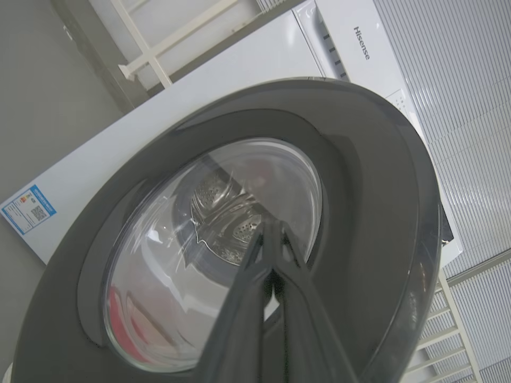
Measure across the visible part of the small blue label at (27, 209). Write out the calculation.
Real span ≈ 7.0 cm
Edges: (18, 196), (38, 224)
Span in pixels = √((38 - 18)² + (224 - 196)²) = 34 px
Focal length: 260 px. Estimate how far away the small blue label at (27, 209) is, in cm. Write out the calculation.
Distance from the camera = focal length · real span / span in pixels = 260 · 7.0 / 34 = 53.5 cm
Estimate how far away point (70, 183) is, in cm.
48.7
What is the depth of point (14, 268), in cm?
46.7
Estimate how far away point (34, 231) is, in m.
0.509
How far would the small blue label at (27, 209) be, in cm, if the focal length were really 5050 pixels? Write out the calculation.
Distance from the camera = focal length · real span / span in pixels = 5050 · 7.0 / 34 = 1039.7 cm
